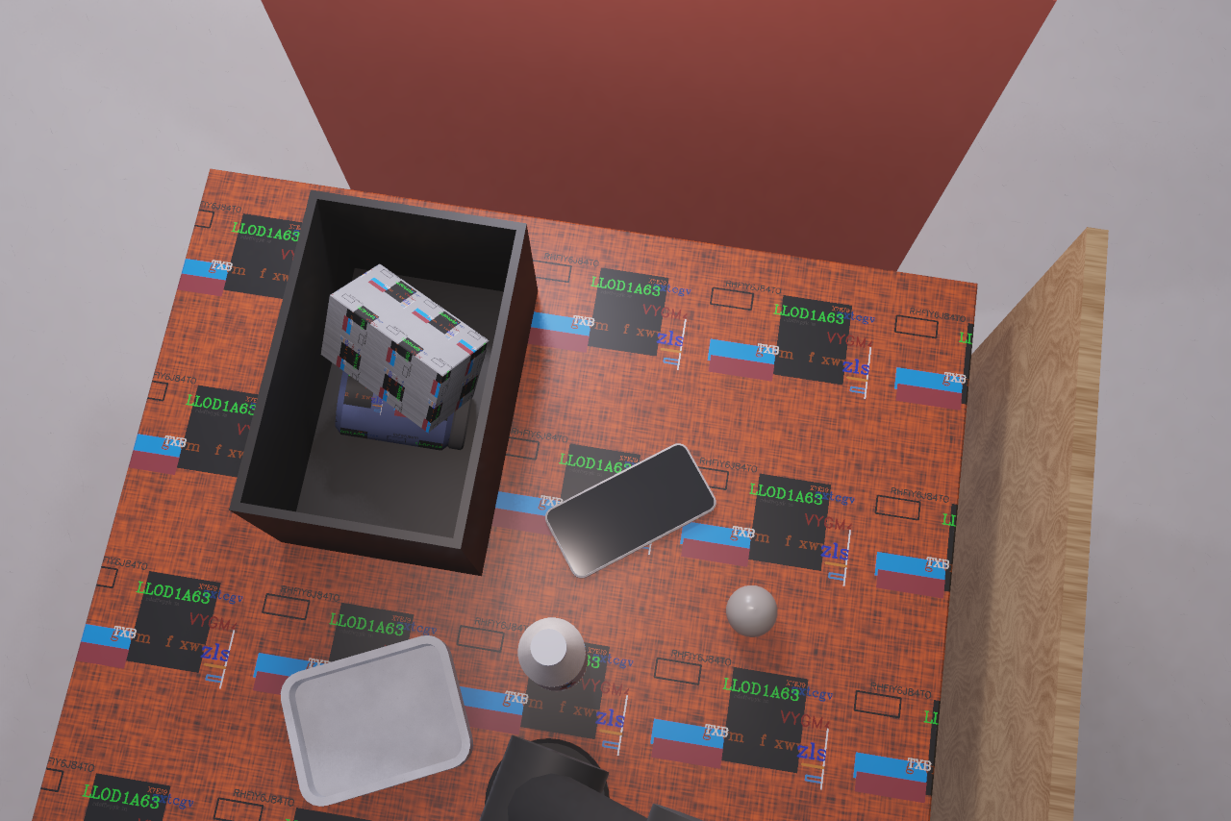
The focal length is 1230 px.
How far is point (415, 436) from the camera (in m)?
1.162
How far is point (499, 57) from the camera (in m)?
1.441
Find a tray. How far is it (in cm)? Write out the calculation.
Pixel: (376, 720)
Opposite edges: (291, 745), (461, 695)
Apparent size = √((461 - 291)² + (745 - 695)²) = 177 px
Physical size ≈ 16.1 cm
Distance from the camera = focal length × physical size / apparent size = 1230 × 16.1 / 177 = 111.9 cm
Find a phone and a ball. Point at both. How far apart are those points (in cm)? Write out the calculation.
Phone: pixel (630, 510), depth ≈ 120.3 cm
Ball: pixel (751, 610), depth ≈ 113.7 cm
Difference across the image ≈ 14.2 cm
Depth difference = 120.3 - 113.7 = 6.6 cm
Distance = √(difference across the image² + depth difference²) = √(14.2² + 6.6²) = 15.7 cm
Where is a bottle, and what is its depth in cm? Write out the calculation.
Pixel: (553, 654)
Opposite edges: (527, 628), (580, 680)
Apparent size = √((580 - 527)² + (680 - 628)²) = 74 px
Physical size ≈ 6.5 cm
Distance from the camera = focal length × physical size / apparent size = 1230 × 6.5 / 74 = 108.0 cm
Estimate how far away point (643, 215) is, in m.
1.803
